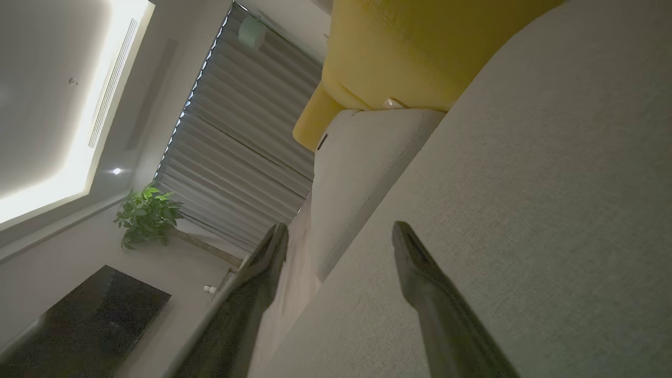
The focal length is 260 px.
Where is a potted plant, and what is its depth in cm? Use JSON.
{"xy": [148, 213], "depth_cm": 300.7}
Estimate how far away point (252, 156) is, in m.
3.706
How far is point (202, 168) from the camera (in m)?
3.721
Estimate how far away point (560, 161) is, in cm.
19.5
